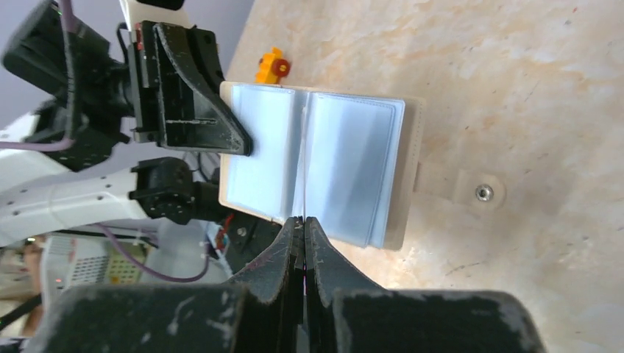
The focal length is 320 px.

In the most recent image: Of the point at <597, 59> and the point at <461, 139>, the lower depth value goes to the point at <597, 59>.
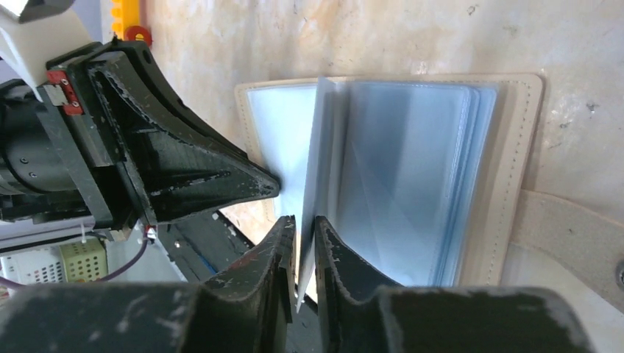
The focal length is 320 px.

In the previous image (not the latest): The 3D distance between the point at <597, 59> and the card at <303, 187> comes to 22 cm.
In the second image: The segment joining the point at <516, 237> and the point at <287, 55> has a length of 16 cm.
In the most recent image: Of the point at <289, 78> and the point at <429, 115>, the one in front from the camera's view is the point at <429, 115>.
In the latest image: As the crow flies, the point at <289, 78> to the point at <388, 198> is 10 cm.
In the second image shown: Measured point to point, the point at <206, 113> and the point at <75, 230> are 60 cm apart.
